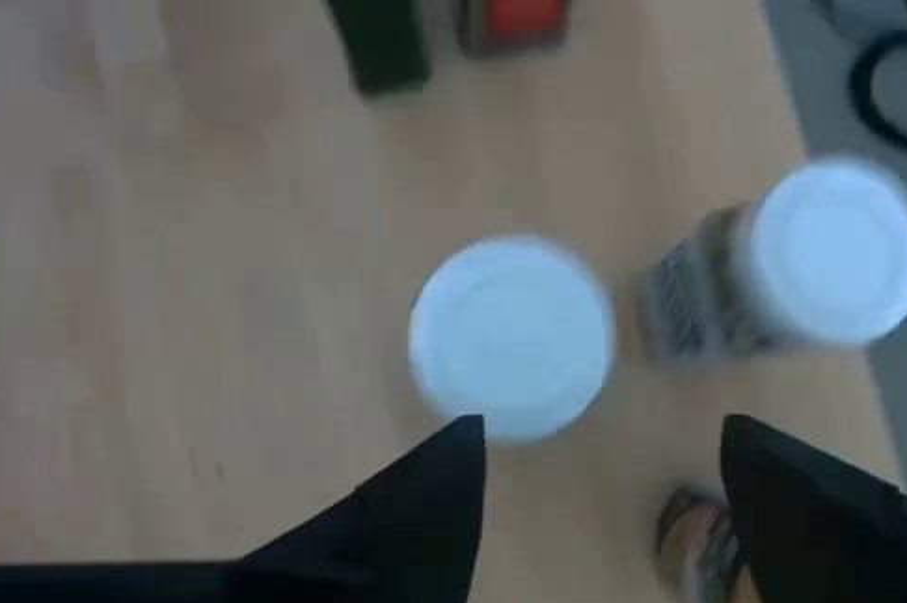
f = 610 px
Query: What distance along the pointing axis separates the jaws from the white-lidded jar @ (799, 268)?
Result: 0.046 m
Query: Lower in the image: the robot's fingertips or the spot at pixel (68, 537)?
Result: the spot at pixel (68, 537)
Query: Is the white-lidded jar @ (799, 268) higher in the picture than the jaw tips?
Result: yes
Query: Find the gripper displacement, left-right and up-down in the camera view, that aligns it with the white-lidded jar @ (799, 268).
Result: right by 0.050 m, up by 0.020 m
